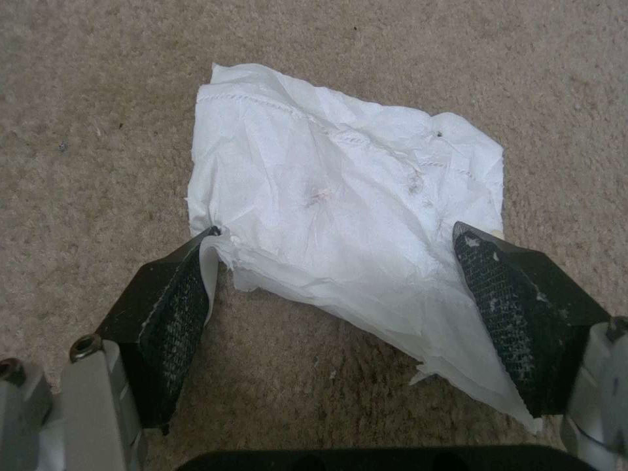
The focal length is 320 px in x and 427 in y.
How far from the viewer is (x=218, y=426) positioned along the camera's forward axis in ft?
0.43

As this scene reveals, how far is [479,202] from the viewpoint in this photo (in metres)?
0.14

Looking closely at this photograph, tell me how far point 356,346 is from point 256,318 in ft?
0.14

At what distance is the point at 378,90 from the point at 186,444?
0.15m

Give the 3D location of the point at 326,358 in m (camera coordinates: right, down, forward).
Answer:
(0.005, 0.039, 0.136)

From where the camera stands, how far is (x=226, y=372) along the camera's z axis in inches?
5.31

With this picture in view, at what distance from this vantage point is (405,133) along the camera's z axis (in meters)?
0.14

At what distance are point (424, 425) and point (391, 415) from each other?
14 mm

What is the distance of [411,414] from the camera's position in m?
0.13

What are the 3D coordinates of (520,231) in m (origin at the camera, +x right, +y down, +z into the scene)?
(0.094, -0.001, 0.144)

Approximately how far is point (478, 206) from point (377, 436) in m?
0.09

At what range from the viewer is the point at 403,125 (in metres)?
0.14

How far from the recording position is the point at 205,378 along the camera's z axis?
13.4cm

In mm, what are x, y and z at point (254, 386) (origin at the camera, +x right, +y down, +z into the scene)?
(-25, 48, 134)

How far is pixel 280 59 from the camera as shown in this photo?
0.17 meters

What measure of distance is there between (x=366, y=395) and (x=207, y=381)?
2.65 inches

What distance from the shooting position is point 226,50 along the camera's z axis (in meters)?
0.17

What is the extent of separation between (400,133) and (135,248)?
127 millimetres
